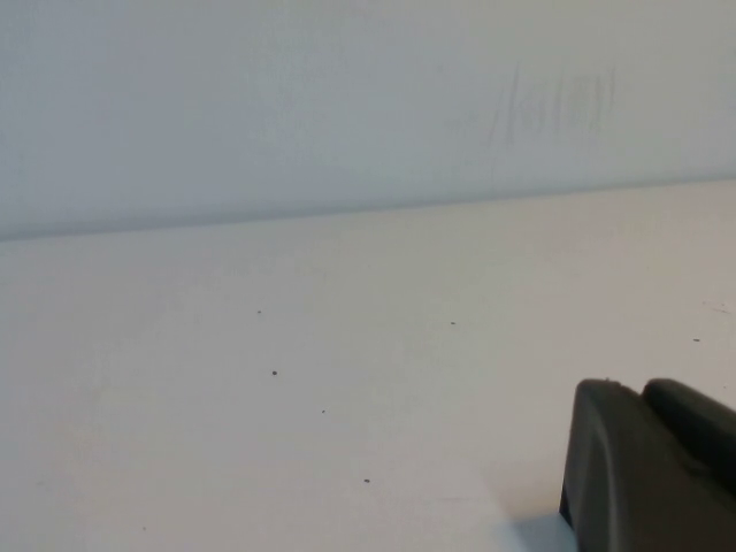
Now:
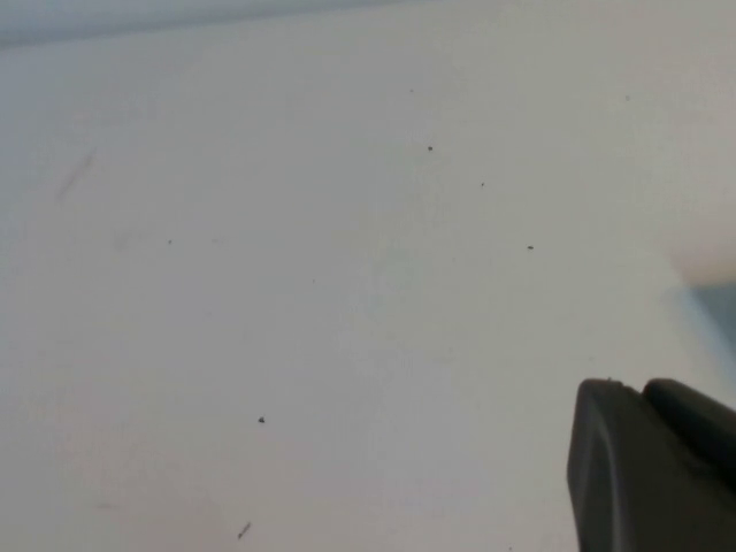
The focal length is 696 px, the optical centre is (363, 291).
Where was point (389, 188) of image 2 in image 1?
[220, 409]
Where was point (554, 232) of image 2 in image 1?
[378, 453]
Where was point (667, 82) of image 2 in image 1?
[474, 301]
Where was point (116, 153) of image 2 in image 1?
out of view
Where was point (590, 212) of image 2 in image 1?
[410, 430]
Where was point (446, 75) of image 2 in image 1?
[280, 291]
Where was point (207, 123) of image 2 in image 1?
[32, 342]
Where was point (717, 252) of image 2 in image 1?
[521, 469]
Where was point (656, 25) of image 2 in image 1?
[463, 248]
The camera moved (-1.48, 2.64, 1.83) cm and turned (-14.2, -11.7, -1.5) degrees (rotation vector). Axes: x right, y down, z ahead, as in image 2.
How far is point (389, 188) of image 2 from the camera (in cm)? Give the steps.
Same point in image 1: (220, 409)
Lens distortion: small
With the camera's turn undone = (220, 409) rotated by (14.2, 11.7, 1.5) degrees = (365, 232)
Parallax in y = 232 - 188 = 44 px
Pixels from centre = 232 - 291 = -59 px
Depth = (focal length * move down - pixels from centre * move ahead) / parallax = (696 * 2.64 - (-59) * 1.83) / 44 = (1837.44 - (-107.97)) / 44 = 1945.41 / 44 = 44.2 cm
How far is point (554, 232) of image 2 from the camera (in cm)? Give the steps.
Same point in image 1: (378, 453)
Lens distortion: small
With the camera's turn undone = (378, 453) rotated by (14.2, 11.7, 1.5) degrees = (519, 281)
Parallax in y = 281 - 232 = 49 px
Pixels from centre = 281 - 291 = -10 px
Depth = (focal length * move down - pixels from centre * move ahead) / parallax = (696 * 2.64 - (-10) * 1.83) / 49 = (1837.44 - (-18.3)) / 49 = 1855.74 / 49 = 37.9 cm
